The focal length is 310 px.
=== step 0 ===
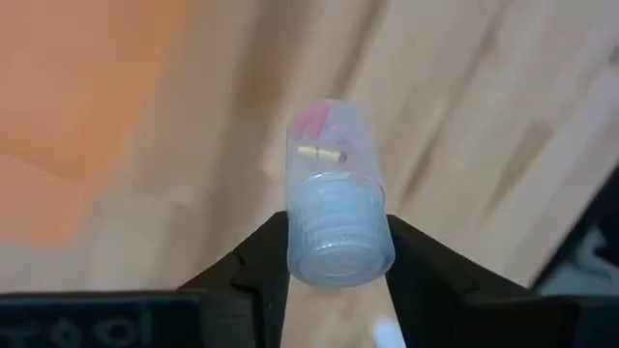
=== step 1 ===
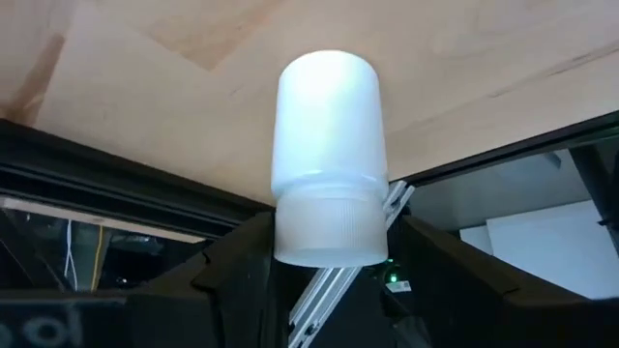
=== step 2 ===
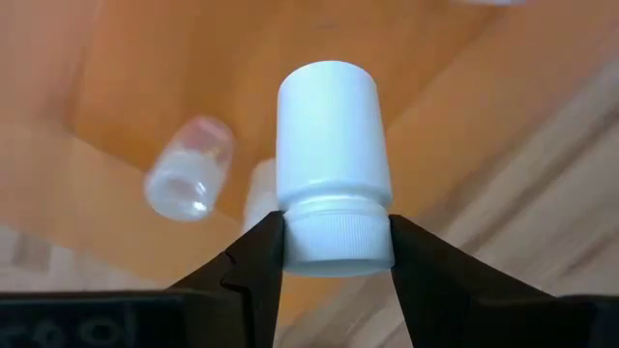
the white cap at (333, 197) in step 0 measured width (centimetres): 3.2
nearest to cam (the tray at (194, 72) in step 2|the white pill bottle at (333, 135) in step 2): white pill bottle
